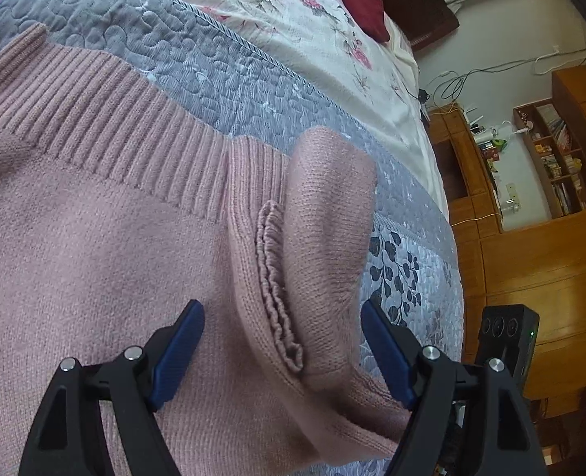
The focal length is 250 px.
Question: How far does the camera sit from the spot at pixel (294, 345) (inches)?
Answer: 4.4

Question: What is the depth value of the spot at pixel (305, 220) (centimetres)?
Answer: 13.4

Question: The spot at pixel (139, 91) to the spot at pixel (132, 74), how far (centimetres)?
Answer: 1.5

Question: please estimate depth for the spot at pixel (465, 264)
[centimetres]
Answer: 140.0

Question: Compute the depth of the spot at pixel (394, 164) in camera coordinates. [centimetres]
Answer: 42.6

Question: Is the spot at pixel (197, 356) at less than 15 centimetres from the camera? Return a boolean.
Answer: true

